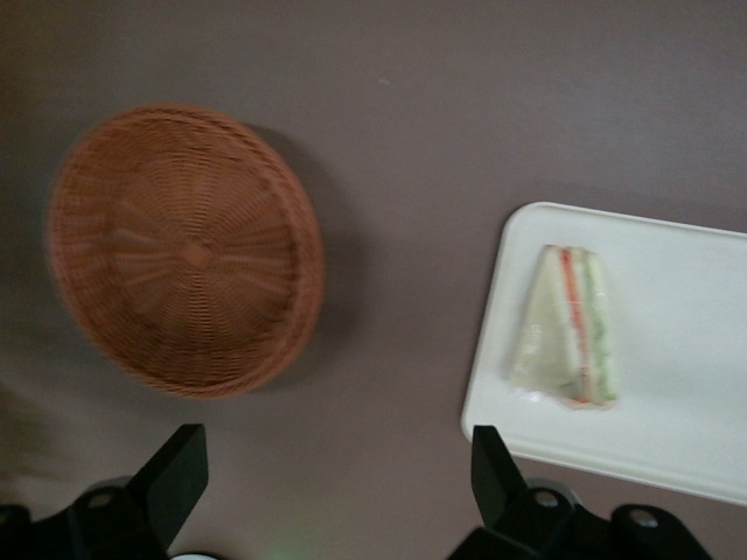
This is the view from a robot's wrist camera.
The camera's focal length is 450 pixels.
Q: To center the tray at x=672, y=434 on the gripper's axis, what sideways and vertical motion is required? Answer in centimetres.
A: 31.5 centimetres right and 14.6 centimetres down
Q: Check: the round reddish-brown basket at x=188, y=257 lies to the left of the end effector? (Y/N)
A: Y
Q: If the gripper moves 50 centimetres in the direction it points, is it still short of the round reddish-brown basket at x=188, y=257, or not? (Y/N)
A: N
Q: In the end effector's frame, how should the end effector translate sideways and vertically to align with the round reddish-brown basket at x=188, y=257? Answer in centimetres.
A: 18.8 centimetres left and 2.9 centimetres up
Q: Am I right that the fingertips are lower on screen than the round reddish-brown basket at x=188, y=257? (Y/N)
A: Y
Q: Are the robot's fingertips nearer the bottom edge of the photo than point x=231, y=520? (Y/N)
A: N
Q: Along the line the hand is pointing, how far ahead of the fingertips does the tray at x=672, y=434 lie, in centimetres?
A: 27.1 centimetres
